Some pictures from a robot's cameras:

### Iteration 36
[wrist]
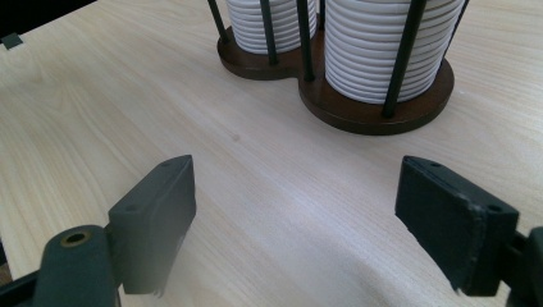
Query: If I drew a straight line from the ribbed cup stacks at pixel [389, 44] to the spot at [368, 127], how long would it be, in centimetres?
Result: 5.0 cm
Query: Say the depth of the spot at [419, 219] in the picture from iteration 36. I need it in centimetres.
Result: 8.5 cm
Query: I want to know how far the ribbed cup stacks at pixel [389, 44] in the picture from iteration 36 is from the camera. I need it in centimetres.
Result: 14.8 cm

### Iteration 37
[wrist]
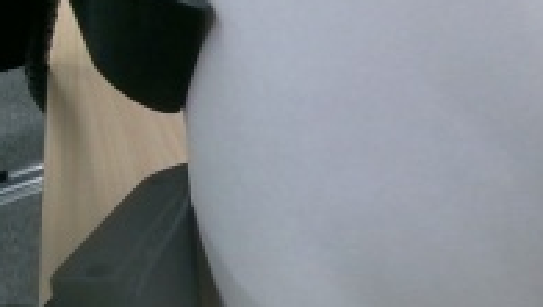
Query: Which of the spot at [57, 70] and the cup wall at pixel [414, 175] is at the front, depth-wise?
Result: the cup wall at pixel [414, 175]
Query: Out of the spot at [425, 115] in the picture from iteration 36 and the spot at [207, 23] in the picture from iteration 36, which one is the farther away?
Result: the spot at [207, 23] in the picture from iteration 36
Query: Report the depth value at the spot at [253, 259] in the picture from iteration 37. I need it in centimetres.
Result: 6.1 cm

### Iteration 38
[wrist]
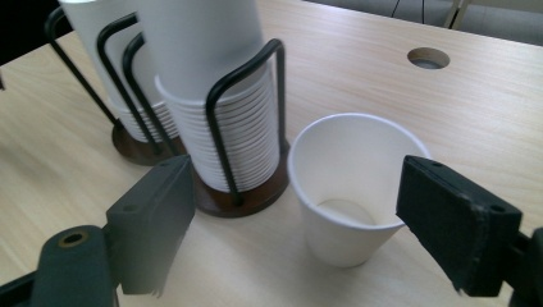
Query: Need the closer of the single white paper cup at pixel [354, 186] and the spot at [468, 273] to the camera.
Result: the spot at [468, 273]
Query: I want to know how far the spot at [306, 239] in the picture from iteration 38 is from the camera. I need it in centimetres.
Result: 20.9 cm
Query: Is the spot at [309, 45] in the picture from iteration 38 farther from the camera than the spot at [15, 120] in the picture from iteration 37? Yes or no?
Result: no
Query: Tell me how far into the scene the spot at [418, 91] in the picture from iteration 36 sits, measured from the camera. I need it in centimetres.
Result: 17.6 cm
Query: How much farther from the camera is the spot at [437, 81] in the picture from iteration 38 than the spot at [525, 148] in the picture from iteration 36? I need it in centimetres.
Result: 16.0 cm
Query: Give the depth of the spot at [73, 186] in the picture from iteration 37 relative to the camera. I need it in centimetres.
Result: 26.3 cm
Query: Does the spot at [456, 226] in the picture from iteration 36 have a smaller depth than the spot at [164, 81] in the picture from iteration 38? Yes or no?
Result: yes
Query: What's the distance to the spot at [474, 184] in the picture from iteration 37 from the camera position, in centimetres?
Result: 5.1 cm
